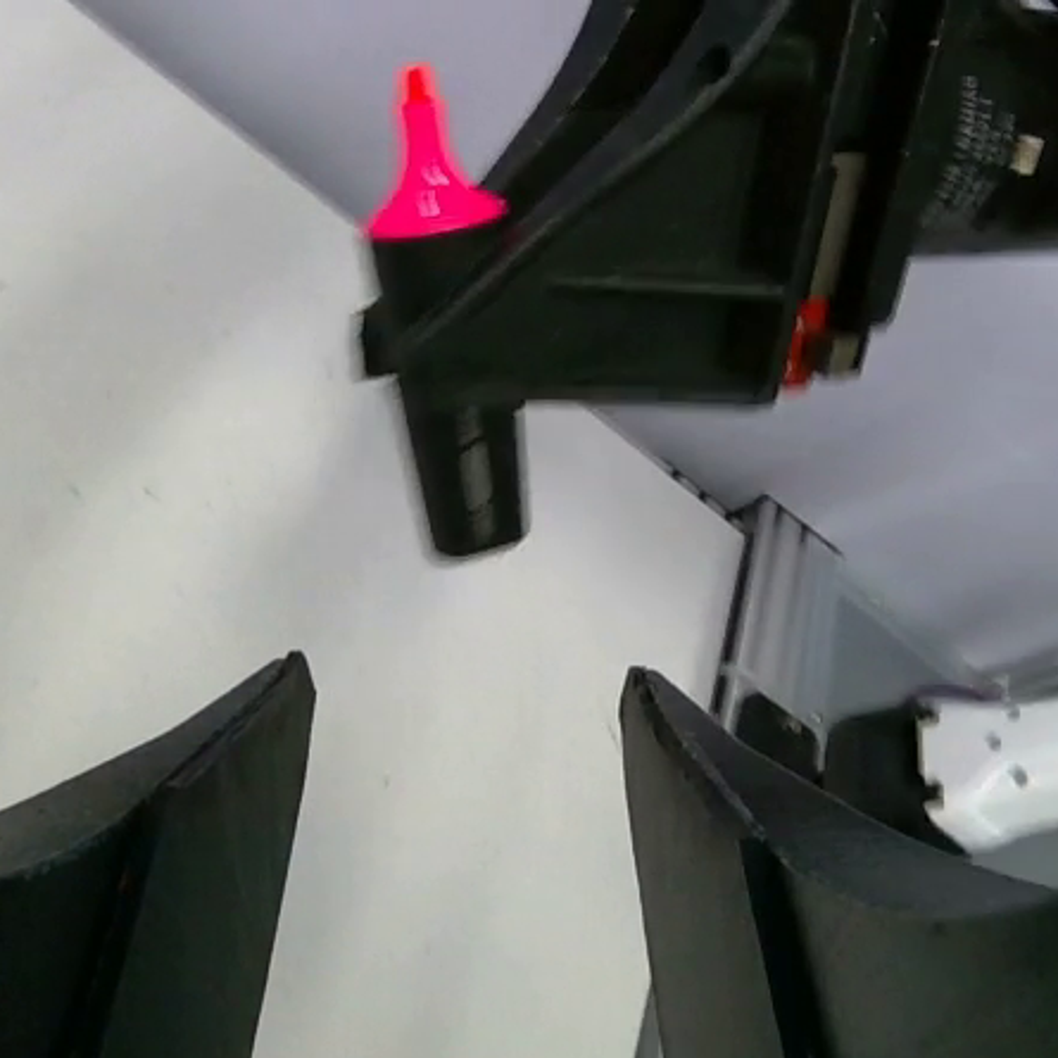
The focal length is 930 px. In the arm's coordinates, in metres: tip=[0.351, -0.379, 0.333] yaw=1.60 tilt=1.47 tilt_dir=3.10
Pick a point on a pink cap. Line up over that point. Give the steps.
Pink cap: at (436, 200)
Going straight down, the gripper lands at: (79, 966)
Offset right in the picture ≈ -0.023 m, after correcting for the viewing angle (in raw pixels, the point is right of the landing spot)
Offset up in the picture ≈ 0.081 m
Picture right, in the arm's axes = (cos(yaw), sin(yaw)) = (cos(1.60), sin(1.60)) = (-0.029, 1.000)
Picture up, in the arm's axes = (-sin(yaw), cos(yaw)) = (-1.000, -0.029)
Move = offset right · picture right + offset up · picture up = -0.023 · (-0.029, 1.000) + 0.081 · (-1.000, -0.029) = (-0.080, -0.025) m
Goal = tip + move = (0.351, -0.379) + (-0.080, -0.025) = (0.271, -0.404) m
Length of the move = √((-0.080)² + (-0.025)²) = 0.084 m
Lined up before the move (within 0.02 m)? 0.084 ≥ 0.02, so no
